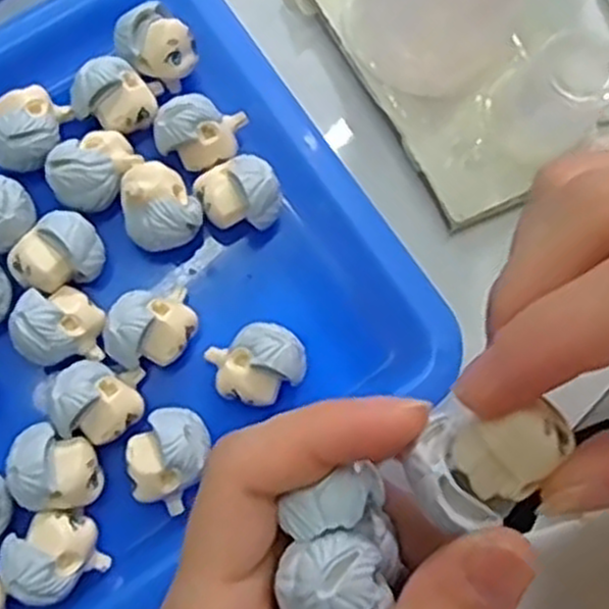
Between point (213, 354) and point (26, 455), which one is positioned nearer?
point (26, 455)

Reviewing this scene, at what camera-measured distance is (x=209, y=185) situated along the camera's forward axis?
0.249 m

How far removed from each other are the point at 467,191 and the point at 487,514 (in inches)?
5.24

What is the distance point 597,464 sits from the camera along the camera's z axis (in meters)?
0.157

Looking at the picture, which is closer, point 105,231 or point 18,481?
point 18,481

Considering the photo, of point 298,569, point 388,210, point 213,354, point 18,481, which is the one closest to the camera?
point 298,569

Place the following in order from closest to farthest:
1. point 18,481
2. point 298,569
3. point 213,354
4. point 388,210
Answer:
1. point 298,569
2. point 18,481
3. point 213,354
4. point 388,210

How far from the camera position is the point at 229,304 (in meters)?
0.261

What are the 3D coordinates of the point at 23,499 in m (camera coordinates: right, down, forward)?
(-0.080, 0.055, 0.230)

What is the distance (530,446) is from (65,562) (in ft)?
0.448

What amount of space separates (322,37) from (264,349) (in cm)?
11.9

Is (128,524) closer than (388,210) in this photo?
Yes

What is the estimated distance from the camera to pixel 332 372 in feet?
0.851

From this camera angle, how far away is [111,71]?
0.246 meters

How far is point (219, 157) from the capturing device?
0.834 ft

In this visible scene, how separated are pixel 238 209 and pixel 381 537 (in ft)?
0.356

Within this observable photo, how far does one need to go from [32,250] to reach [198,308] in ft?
0.184

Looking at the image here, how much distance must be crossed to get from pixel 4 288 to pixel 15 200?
1.07 inches

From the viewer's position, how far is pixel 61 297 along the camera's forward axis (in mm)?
241

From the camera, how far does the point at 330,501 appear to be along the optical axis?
0.173 metres

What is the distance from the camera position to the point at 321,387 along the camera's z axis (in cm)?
25.7

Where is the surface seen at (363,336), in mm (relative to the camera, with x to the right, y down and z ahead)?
(19, 10, 264)

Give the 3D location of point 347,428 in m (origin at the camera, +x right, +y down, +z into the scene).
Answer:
(0.008, 0.025, 0.164)
